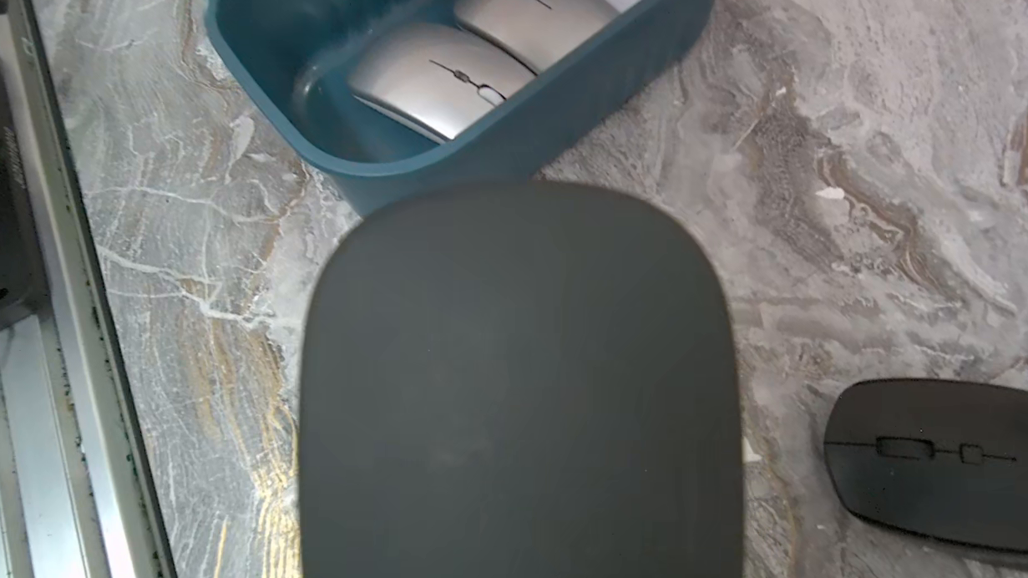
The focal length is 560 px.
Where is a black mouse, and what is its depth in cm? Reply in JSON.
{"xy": [974, 466], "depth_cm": 19.2}
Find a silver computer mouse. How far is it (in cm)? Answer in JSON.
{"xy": [529, 7], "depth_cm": 29.2}
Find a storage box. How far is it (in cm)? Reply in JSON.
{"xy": [296, 13], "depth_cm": 29.5}
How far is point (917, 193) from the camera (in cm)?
26.5
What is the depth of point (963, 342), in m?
0.237
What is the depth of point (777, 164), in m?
0.277
